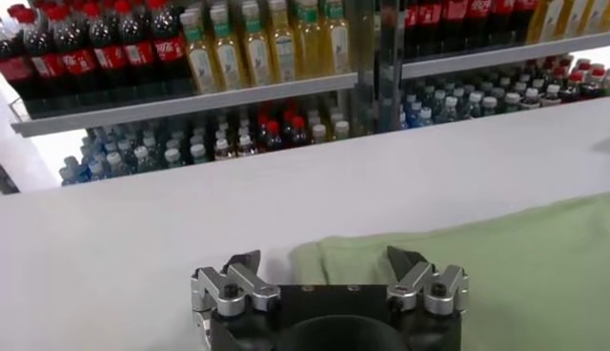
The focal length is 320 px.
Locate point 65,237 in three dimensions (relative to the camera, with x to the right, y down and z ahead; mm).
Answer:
(-211, 50, 274)

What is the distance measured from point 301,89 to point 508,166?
24.75 inches

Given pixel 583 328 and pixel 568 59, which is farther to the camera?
pixel 568 59

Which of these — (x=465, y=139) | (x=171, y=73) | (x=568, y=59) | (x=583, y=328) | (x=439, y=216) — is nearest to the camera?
(x=583, y=328)

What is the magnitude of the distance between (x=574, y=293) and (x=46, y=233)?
409 millimetres

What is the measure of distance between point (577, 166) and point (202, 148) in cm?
83.4

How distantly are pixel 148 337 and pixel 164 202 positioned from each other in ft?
0.461

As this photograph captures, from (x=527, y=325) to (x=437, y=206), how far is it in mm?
108

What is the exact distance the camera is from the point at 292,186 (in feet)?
1.006

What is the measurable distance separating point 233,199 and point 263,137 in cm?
66.7

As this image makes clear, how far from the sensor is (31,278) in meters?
0.239

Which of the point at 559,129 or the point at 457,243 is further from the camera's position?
the point at 559,129

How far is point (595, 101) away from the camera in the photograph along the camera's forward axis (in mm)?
396

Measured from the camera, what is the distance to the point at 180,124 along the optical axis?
1.059 m

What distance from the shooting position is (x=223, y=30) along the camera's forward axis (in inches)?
30.56

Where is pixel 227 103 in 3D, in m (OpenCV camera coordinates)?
(-0.208, -0.205, 0.840)

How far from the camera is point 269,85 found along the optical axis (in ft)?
2.763

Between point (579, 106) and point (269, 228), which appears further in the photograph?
point (579, 106)

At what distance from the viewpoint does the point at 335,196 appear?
0.944ft

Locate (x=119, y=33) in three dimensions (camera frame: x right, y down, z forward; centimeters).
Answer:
(-44.1, -34.8, 74.1)

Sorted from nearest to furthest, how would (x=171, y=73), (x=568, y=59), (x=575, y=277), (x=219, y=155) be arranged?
(x=575, y=277)
(x=171, y=73)
(x=219, y=155)
(x=568, y=59)

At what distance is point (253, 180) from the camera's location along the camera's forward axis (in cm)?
32.1

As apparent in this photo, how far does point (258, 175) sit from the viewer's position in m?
0.328
